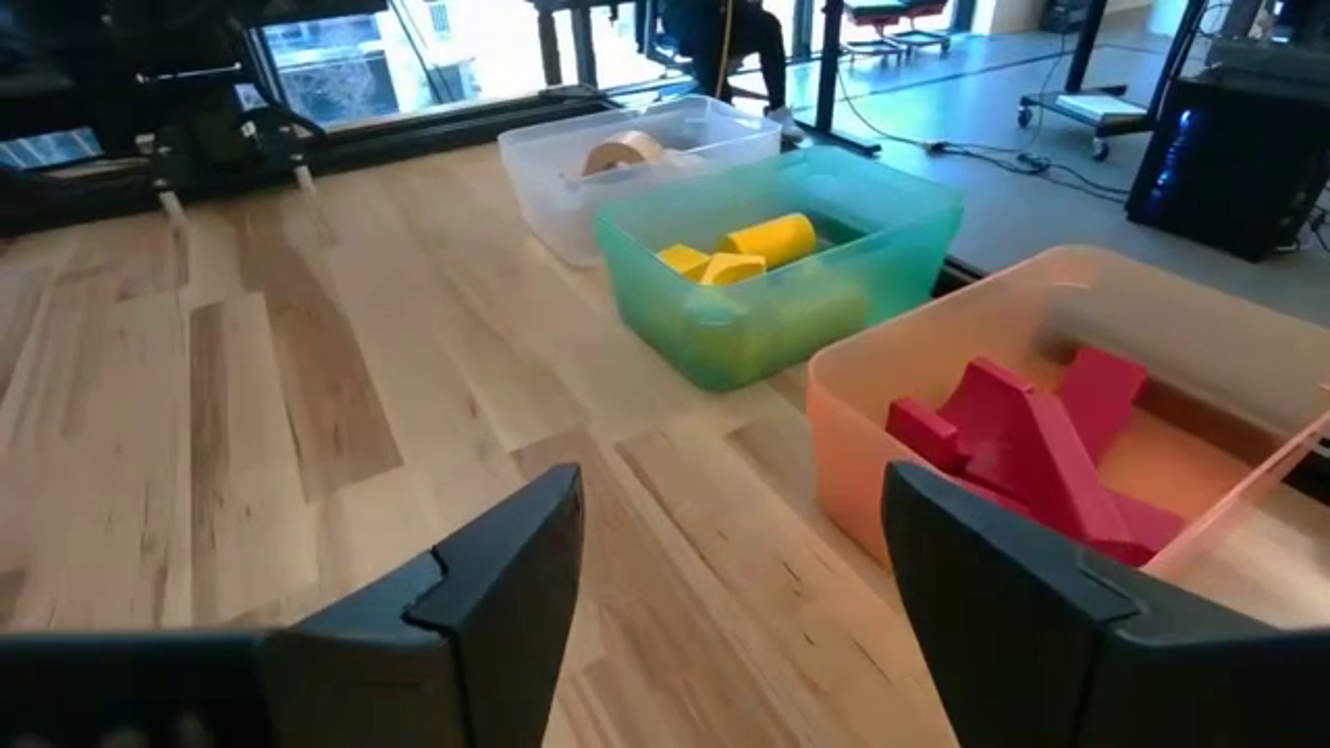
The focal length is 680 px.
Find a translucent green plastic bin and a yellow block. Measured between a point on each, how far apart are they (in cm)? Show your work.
Translucent green plastic bin: pixel (745, 329), depth ≈ 32.6 cm
Yellow block: pixel (778, 239), depth ≈ 43.3 cm
Difference across the image ≈ 7.2 cm
Depth difference = 43.3 − 32.6 = 10.7 cm
Straight-line distance = √(difference across the image² + depth difference²) = √(7.2² + 10.7²) = 12.9 cm
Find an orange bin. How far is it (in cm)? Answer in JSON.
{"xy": [1231, 416], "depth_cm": 29.5}
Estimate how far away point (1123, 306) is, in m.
0.319
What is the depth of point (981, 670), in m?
0.078
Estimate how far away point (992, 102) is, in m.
3.713
